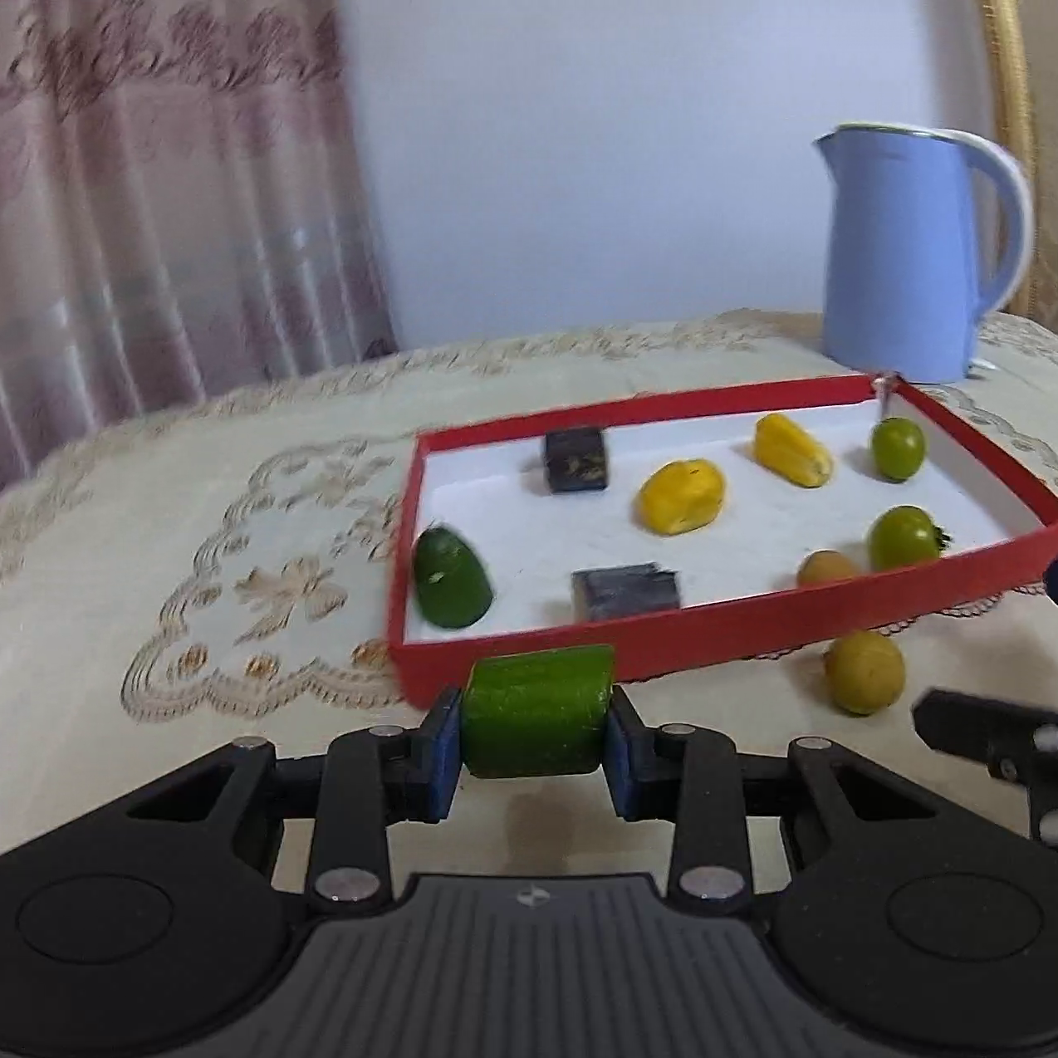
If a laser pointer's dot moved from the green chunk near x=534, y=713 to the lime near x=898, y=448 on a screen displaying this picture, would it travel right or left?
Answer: right
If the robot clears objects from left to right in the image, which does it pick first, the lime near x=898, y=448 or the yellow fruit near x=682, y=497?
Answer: the yellow fruit
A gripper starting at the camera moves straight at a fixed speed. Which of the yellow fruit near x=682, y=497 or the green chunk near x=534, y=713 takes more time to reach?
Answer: the yellow fruit
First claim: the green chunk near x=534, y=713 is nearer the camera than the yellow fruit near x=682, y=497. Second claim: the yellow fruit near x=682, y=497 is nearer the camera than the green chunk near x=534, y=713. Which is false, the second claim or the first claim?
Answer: the second claim
